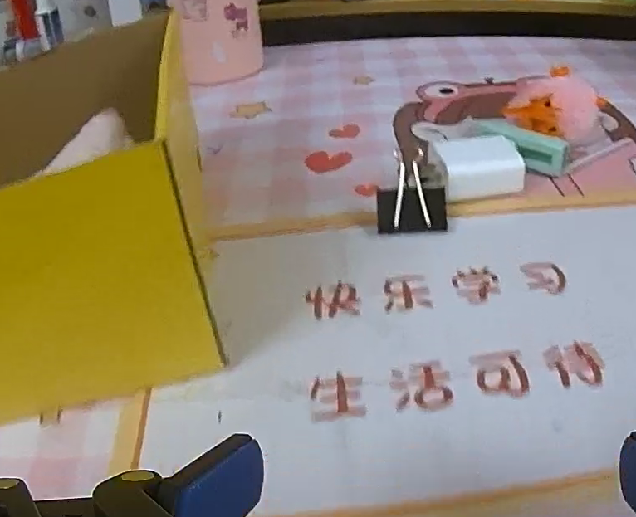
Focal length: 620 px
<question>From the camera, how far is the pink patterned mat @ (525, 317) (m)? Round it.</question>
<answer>0.29</answer>
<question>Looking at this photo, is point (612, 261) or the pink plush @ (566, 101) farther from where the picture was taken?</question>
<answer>pink plush @ (566, 101)</answer>
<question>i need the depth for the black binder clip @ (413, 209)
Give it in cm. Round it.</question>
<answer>35</answer>
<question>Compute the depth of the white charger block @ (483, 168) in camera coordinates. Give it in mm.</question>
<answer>362</answer>
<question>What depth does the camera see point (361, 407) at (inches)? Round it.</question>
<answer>10</answer>
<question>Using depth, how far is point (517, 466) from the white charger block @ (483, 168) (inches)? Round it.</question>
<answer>8</answer>
